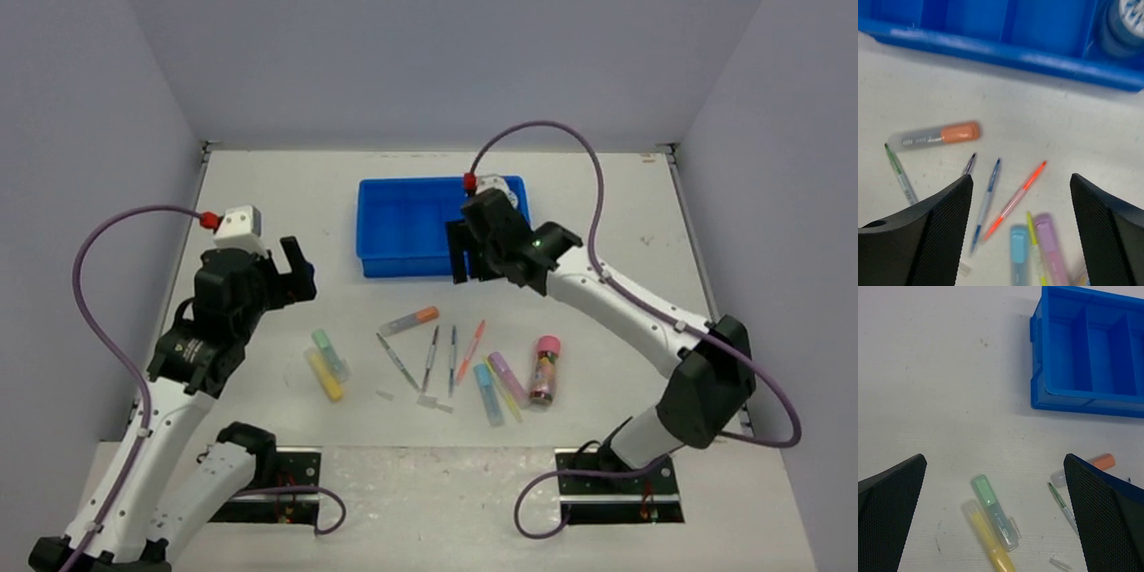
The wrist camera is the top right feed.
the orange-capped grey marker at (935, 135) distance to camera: 0.29 metres.
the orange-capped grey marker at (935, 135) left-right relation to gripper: Left.
